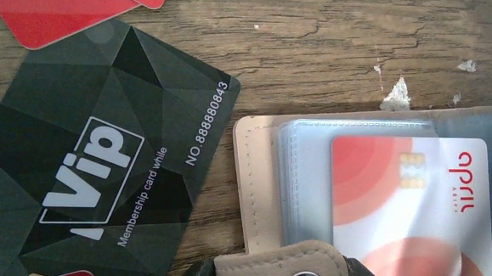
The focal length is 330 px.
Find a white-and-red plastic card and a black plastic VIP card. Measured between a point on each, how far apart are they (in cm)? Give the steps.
White-and-red plastic card: at (409, 206), depth ≈ 11.0 cm
Black plastic VIP card: at (102, 172), depth ≈ 8.9 cm
Offset across the image ≈ 9.1 cm
Depth offset = 11.0 − 8.9 = 2.1 cm
Distance = √(offset across the image² + depth offset²) = √(9.1² + 2.1²) = 9.3 cm
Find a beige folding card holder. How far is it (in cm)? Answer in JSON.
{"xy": [255, 198], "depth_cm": 10.0}
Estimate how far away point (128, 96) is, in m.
0.09
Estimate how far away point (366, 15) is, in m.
0.12
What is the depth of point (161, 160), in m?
0.09
